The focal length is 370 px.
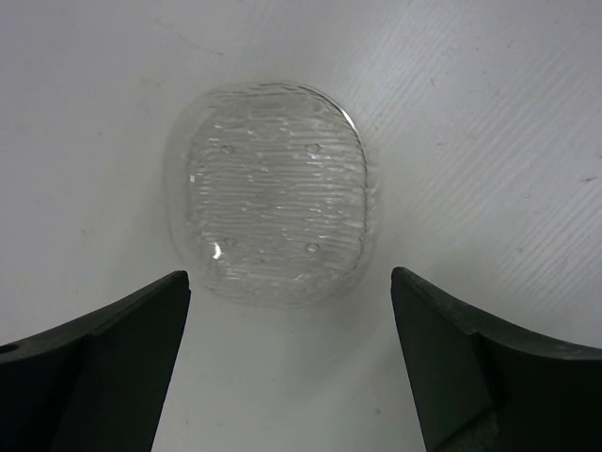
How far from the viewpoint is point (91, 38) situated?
278 mm

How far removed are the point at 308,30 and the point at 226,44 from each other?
0.187 ft

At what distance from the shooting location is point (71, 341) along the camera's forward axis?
79 millimetres

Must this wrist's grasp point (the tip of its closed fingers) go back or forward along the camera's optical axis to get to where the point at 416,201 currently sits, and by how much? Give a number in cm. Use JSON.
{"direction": "forward", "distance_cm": 7.1}

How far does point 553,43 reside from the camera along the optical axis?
0.19m

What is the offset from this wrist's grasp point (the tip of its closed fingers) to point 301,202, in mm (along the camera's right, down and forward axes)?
(4, -36, 93)

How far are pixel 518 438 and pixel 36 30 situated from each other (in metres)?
0.39

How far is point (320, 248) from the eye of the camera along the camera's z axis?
0.24 m

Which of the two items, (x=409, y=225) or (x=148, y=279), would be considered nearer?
(x=409, y=225)

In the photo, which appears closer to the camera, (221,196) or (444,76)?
(444,76)

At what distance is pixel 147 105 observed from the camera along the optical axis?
10.70 inches

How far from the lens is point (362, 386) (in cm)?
25.3

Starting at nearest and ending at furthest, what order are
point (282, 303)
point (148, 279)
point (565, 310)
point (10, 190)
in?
point (565, 310)
point (282, 303)
point (148, 279)
point (10, 190)

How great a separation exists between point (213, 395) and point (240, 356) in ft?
0.15

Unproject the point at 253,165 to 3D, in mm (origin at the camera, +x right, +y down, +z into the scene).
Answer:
(-33, -43, 251)

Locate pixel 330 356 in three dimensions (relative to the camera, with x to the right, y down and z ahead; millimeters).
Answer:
(19, 88, 257)

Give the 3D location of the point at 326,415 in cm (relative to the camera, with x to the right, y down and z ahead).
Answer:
(1.7, 13.4, 26.6)

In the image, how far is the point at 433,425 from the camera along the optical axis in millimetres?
103

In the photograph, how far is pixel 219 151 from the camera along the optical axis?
0.26m

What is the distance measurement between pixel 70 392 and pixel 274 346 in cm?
20.6

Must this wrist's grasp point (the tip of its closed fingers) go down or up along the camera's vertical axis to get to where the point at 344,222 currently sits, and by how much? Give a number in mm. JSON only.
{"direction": "up", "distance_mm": 23}

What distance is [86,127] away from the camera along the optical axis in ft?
0.96

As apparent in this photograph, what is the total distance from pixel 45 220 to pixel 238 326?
20.4 centimetres

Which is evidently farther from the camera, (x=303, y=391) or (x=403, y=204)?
(x=303, y=391)

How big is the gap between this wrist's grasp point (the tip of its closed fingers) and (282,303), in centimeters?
11.8

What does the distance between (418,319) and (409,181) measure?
0.12 m

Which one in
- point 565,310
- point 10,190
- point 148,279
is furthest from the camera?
point 10,190
